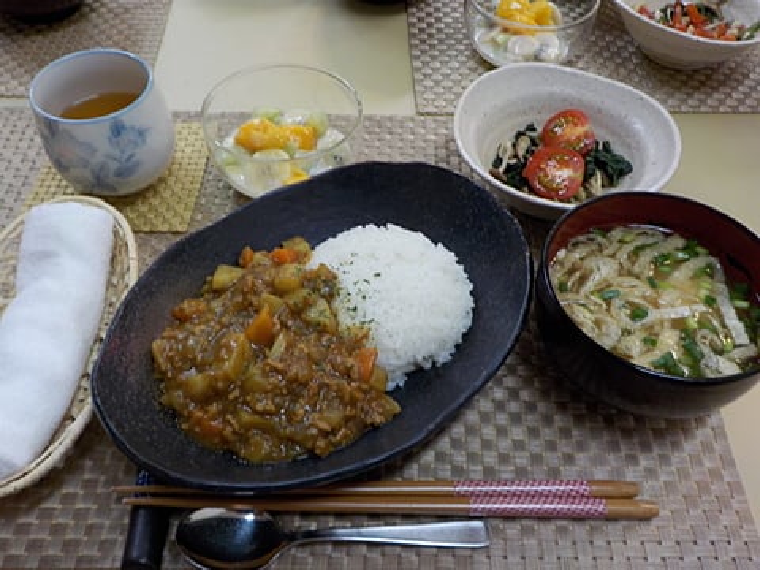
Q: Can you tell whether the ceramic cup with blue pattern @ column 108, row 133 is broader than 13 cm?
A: No
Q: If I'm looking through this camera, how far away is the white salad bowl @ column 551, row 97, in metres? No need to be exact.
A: 0.59
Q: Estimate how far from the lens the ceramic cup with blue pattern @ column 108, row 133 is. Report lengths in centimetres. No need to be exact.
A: 52
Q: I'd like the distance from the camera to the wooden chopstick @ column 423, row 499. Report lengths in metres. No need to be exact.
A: 0.44
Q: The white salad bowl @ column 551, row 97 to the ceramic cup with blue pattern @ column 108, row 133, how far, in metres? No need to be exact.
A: 0.26
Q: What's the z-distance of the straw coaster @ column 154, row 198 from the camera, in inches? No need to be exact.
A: 22
